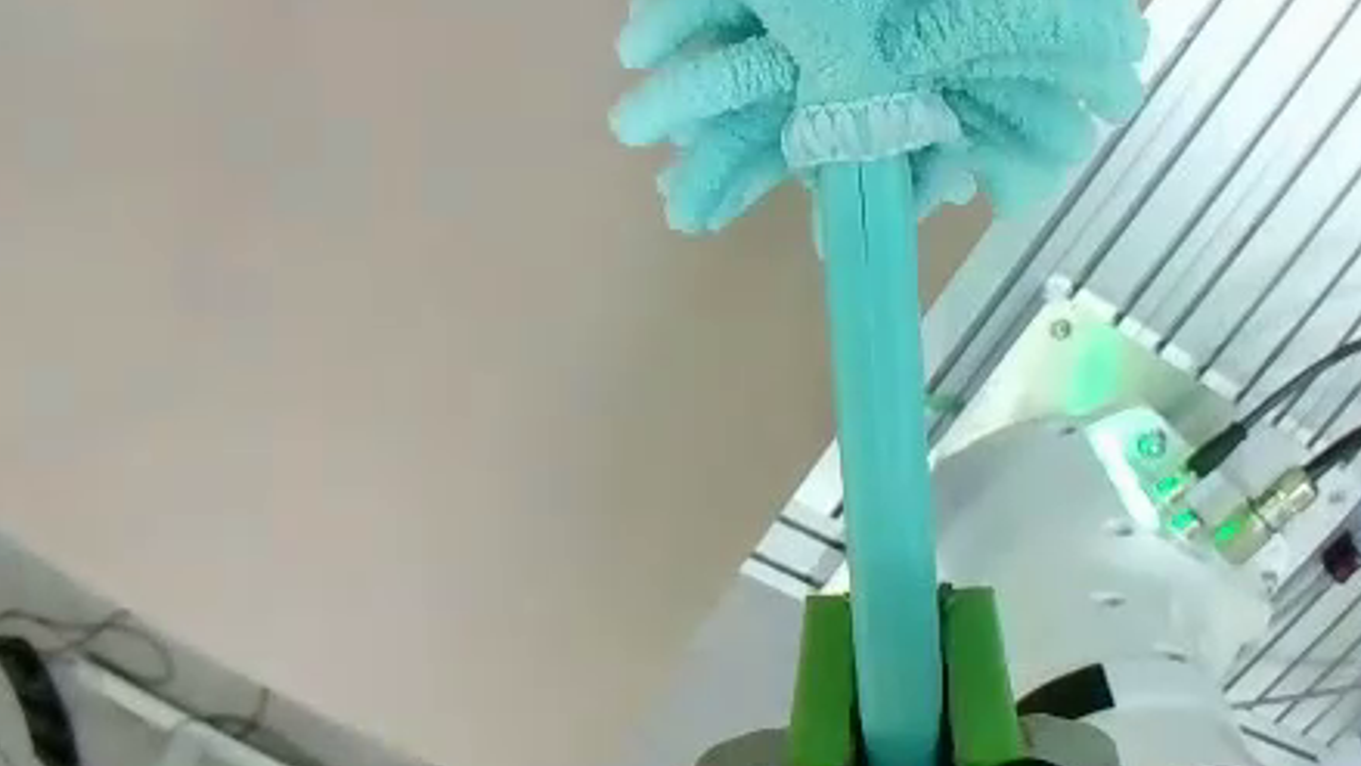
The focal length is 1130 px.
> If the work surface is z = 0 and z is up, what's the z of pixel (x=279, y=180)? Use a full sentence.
Relative to the work surface, the height of pixel (x=279, y=180) is 0.0 cm.
